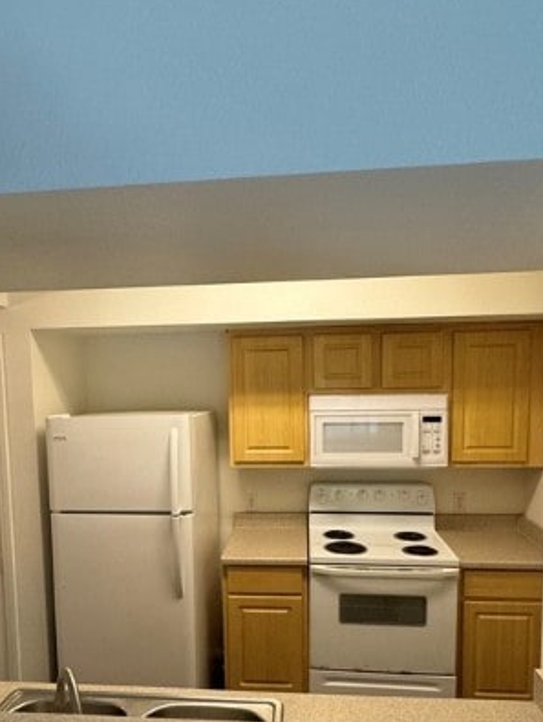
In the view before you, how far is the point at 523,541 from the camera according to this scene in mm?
2899

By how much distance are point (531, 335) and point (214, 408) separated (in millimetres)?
1755

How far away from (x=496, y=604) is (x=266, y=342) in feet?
5.59

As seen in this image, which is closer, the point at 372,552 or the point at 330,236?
the point at 330,236

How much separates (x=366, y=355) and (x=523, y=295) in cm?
77

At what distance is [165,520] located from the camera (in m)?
2.60

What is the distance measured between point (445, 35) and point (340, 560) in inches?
93.7

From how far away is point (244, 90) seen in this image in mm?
702

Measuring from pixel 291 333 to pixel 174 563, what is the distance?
1323 mm

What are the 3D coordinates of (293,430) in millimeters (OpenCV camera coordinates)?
(111, 396, 3037)

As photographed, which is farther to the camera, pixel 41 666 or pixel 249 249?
pixel 41 666

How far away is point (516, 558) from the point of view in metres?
2.66

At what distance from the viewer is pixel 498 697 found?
2.59 m

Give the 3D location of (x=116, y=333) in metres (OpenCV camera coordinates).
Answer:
(-0.88, -0.13, 3.18)

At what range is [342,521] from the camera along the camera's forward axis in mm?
3185

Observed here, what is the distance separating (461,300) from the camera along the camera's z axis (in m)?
2.68

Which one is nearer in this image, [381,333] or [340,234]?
[340,234]

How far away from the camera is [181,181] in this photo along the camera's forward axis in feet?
2.31

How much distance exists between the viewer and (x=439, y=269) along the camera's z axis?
1383mm

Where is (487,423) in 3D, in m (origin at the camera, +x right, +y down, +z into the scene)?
(1.10, 0.34, 2.95)

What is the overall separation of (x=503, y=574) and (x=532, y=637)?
31cm
